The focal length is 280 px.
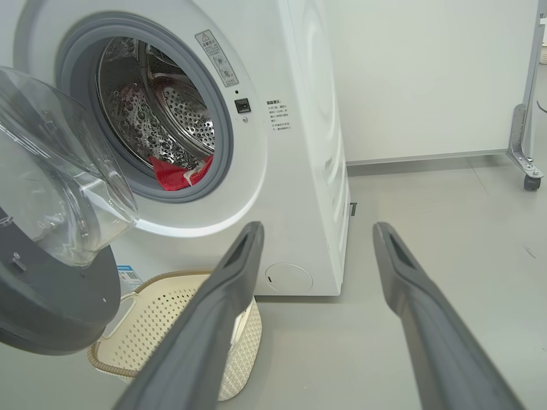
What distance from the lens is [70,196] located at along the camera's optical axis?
0.367 m

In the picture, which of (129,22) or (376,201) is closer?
(129,22)

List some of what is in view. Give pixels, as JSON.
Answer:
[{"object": "bulging glass window", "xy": [28, 165]}]

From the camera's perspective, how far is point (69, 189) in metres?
0.366

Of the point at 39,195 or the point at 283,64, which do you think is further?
the point at 283,64

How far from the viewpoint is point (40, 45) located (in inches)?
20.07

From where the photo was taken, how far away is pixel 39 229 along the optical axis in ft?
1.072

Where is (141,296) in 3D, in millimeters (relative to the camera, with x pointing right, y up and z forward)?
(-292, -203, 651)

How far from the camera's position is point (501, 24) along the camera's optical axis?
74.8 cm

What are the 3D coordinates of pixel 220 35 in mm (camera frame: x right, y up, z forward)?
(-72, 238, 422)

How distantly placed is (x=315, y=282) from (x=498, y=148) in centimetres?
85.3

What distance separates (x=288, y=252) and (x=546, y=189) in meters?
0.886

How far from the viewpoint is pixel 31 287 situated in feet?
0.885

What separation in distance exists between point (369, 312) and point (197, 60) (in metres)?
0.587

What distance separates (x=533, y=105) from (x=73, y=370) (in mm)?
1517

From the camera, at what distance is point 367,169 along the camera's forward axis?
1.213 m

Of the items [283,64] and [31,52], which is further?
[31,52]

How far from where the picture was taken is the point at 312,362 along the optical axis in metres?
0.548
